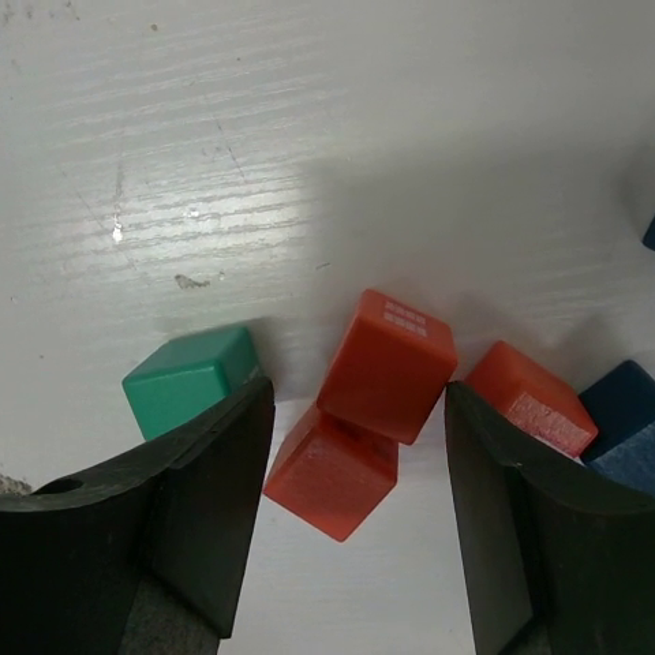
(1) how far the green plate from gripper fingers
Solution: This photo doesn't show any green plate.
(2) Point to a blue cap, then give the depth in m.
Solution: I'd need a view that shows the blue cap, and this one doesn't.
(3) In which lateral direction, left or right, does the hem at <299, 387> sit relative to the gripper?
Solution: I'd need a view that shows the hem, and this one doesn't.
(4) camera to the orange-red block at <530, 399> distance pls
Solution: The depth is 0.142 m.
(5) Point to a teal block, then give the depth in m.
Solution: <188, 380>, 0.145 m
